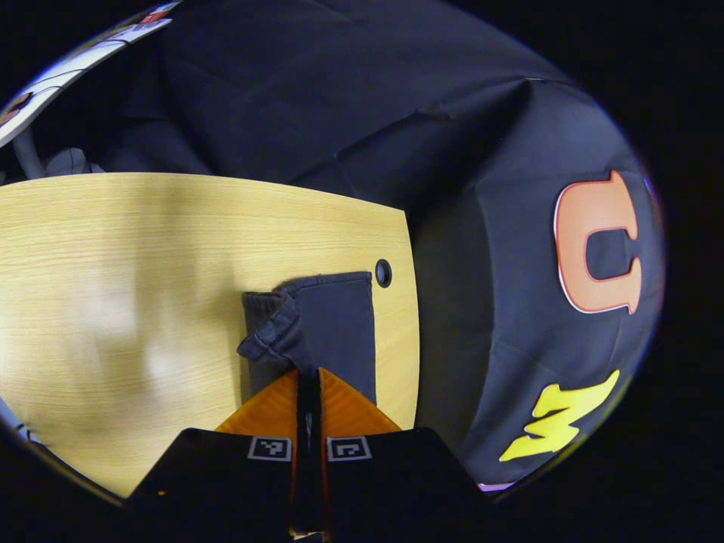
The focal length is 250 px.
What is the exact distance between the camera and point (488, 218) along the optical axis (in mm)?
406

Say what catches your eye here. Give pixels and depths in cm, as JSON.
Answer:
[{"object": "table", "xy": [133, 286], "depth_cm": 13.3}, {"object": "cuffs", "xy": [314, 302], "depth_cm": 29.0}]

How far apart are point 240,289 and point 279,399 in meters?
0.16

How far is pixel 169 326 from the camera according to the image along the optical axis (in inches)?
6.12

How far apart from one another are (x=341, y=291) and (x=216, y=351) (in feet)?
0.62

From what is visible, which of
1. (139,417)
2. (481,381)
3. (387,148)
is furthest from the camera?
(387,148)

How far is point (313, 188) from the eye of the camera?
0.66m

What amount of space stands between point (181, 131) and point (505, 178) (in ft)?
2.78

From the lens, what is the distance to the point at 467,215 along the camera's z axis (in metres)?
0.45

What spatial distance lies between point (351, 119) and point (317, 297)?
464 mm

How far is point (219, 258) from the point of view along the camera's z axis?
0.672 ft

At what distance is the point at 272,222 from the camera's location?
0.26 meters

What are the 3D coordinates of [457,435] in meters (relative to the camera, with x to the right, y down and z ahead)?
(0.255, 0.427, 0.414)

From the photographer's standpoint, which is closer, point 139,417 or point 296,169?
point 139,417

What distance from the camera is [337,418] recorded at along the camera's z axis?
87 millimetres

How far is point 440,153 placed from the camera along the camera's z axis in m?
0.48

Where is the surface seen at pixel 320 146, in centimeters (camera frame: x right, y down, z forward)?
(-9.1, -36.7, 54.1)

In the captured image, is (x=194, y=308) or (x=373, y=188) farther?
(x=373, y=188)
